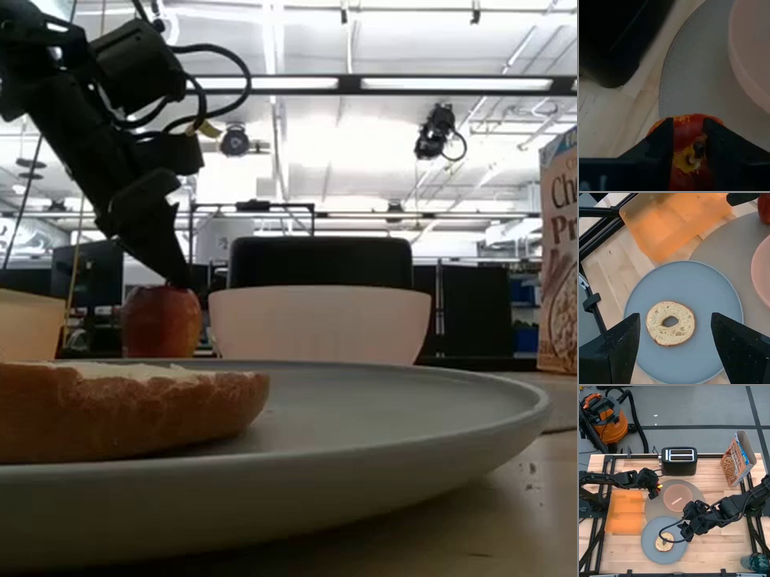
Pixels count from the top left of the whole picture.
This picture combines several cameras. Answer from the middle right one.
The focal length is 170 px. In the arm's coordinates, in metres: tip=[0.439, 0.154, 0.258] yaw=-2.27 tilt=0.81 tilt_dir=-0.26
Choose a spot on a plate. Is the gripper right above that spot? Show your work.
Plate: at (716, 294)
Going straight down, the gripper lands at: (723, 343)
Error right in the picture ≈ -0.002 m
Error up in the picture ≈ 0.099 m
Picture right, in the arm's axes = (cos(yaw), sin(yaw)) = (cos(-2.27), sin(-2.27)) = (-0.644, -0.765)
Picture up, in the arm's axes = (-sin(yaw), cos(yaw)) = (0.765, -0.644)
Move = error right × picture right + error up × picture up = -0.002 × (-0.644, -0.765) + 0.099 × (0.765, -0.644) = (0.077, -0.062) m
Target = tip + move = (0.439, 0.154) + (0.077, -0.062) = (0.516, 0.092) m
Distance to move = √(0.077² + (-0.062)²) = 0.099 m
Lined up (within 0.02 m)? 0.099 ≥ 0.02, so no
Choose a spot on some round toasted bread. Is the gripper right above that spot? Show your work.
Round toasted bread: at (671, 323)
Going straight down, the gripper lands at: (723, 343)
Error right in the picture ≈ -0.101 m
Error up in the picture ≈ 0.043 m
Picture right, in the arm's axes = (cos(yaw), sin(yaw)) = (cos(-2.27), sin(-2.27)) = (-0.644, -0.765)
Picture up, in the arm's axes = (-sin(yaw), cos(yaw)) = (0.765, -0.644)
Move = error right × picture right + error up × picture up = -0.101 × (-0.644, -0.765) + 0.043 × (0.765, -0.644) = (0.098, 0.050) m
Target = tip + move = (0.439, 0.154) + (0.098, 0.050) = (0.537, 0.204) m
Distance to move = √(0.098² + 0.050²) = 0.110 m
Lined up (within 0.02 m)? 0.110 ≥ 0.02, so no
